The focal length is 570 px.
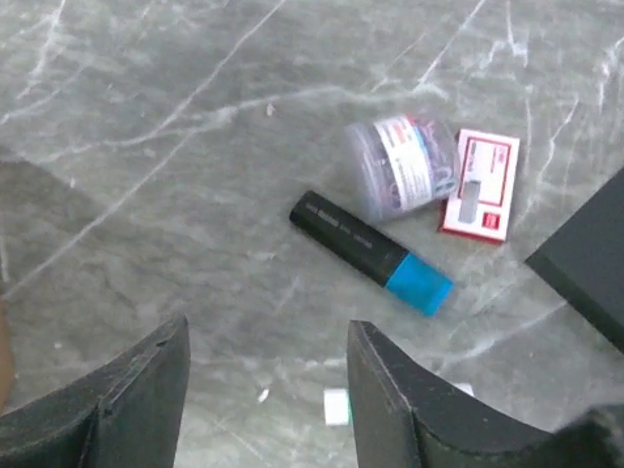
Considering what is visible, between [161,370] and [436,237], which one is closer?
[161,370]

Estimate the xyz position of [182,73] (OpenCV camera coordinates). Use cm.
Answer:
(-9.1, -11.2, 39.9)

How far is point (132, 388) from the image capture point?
93 millimetres

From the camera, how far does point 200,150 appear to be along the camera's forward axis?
37.8 centimetres

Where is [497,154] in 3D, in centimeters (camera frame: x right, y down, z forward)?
(11.5, -4.9, 35.8)

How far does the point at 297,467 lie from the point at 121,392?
247 millimetres

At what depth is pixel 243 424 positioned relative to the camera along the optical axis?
12.59 inches

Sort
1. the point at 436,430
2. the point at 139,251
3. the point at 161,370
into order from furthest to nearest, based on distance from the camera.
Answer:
the point at 139,251, the point at 161,370, the point at 436,430

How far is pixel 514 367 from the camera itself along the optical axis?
329 millimetres

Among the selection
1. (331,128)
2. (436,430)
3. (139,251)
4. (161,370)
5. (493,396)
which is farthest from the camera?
(331,128)

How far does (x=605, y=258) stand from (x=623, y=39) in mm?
172

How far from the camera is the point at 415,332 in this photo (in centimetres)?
33.6

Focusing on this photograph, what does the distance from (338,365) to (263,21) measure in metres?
0.248

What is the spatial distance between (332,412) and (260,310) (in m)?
0.074

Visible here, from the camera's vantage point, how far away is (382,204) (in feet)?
1.048

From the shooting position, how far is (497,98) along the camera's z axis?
38.8cm

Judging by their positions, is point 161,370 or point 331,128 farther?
point 331,128

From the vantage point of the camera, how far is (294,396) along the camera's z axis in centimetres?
32.5

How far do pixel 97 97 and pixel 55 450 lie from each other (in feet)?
1.216

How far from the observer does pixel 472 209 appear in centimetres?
34.7

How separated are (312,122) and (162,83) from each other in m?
0.109

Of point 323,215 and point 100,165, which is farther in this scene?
point 100,165

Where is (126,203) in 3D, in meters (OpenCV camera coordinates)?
(-0.121, -0.020, 0.367)
